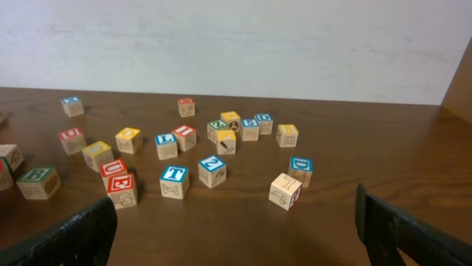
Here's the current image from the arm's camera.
Question: fingertips to the yellow-faced wooden cube at (x=97, y=151) under 160 mm?
Answer: No

Question: Tell me the gap between the fingertips and the yellow block at (x=225, y=135). Answer in a sentence.
Answer: The straight-line distance between the gripper tips and the yellow block at (x=225, y=135) is 308 mm.

